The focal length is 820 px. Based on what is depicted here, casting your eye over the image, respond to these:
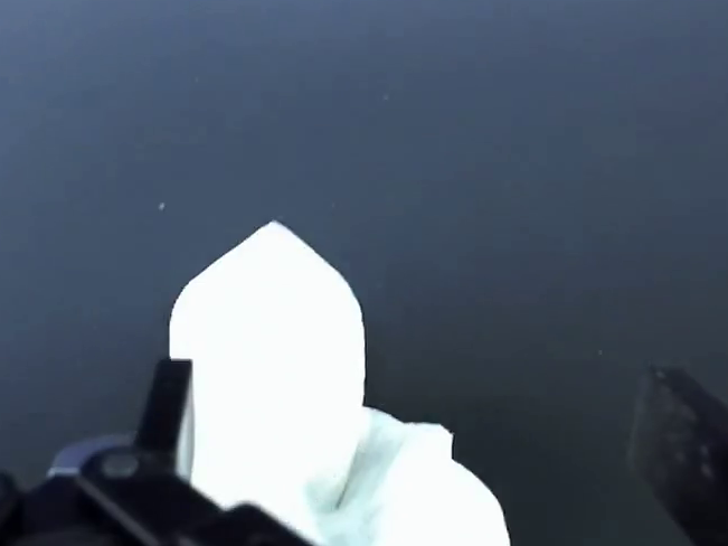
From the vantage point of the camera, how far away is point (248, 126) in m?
0.475

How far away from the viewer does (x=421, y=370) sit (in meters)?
0.526

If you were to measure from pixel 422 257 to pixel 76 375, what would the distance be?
22.5 cm

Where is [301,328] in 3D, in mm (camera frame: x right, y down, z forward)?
(-38, 33, 489)

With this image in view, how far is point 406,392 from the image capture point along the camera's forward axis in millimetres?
527

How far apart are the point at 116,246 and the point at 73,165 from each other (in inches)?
2.11

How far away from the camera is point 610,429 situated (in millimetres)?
559

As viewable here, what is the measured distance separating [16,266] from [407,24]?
0.881 feet

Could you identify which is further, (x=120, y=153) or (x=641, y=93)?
(x=641, y=93)

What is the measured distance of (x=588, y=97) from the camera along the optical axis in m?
0.508

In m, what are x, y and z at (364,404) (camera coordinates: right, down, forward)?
(-0.001, 0.084, 0.524)

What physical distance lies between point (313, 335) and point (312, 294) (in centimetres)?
2.4

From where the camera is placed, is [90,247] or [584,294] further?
[584,294]

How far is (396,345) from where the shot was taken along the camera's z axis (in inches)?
20.45

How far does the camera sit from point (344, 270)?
0.504 meters

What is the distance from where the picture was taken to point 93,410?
493mm

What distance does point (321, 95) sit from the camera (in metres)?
0.480

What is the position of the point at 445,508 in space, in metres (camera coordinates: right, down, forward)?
(0.039, 0.116, 0.407)

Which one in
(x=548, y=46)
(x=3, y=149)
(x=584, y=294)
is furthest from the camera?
(x=584, y=294)

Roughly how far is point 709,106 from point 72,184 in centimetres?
38.2

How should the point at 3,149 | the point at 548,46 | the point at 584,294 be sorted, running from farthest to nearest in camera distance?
the point at 584,294 → the point at 548,46 → the point at 3,149

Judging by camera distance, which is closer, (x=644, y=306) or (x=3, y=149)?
(x=3, y=149)

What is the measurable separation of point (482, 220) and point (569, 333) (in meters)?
0.095
